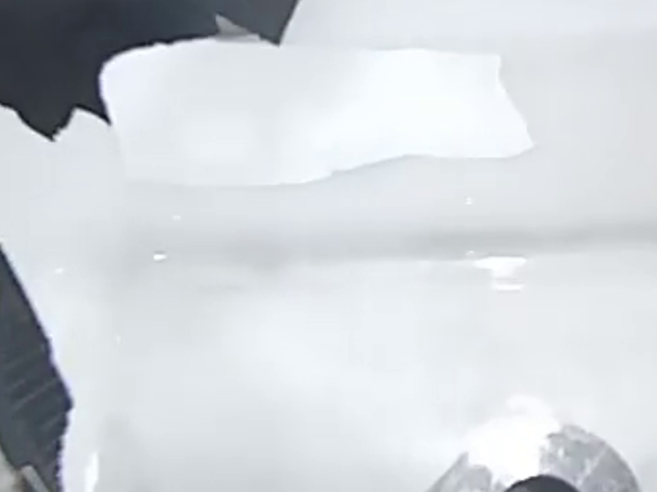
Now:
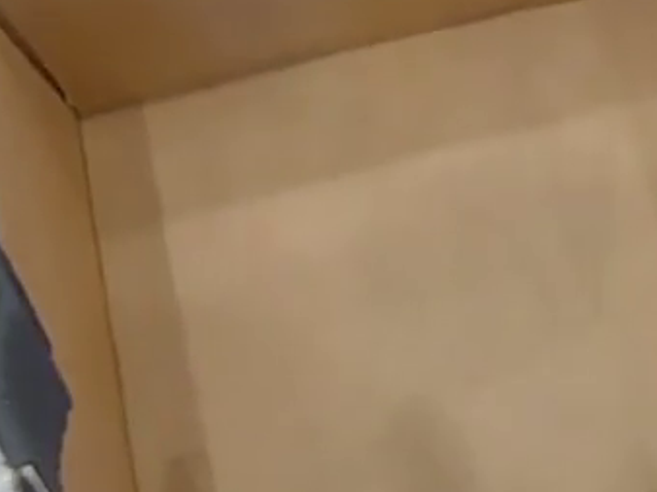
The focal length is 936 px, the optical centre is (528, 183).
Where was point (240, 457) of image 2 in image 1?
out of view
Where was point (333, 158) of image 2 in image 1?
out of view
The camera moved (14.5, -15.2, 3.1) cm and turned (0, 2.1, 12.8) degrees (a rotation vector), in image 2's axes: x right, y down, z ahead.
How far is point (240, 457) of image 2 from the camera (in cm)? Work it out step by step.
Match in image 1: out of view, so can't triangulate
Estimated depth ≈ 24.1 cm
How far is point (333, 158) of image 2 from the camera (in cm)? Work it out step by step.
Match in image 1: out of view, so can't triangulate
Estimated depth ≈ 27.4 cm
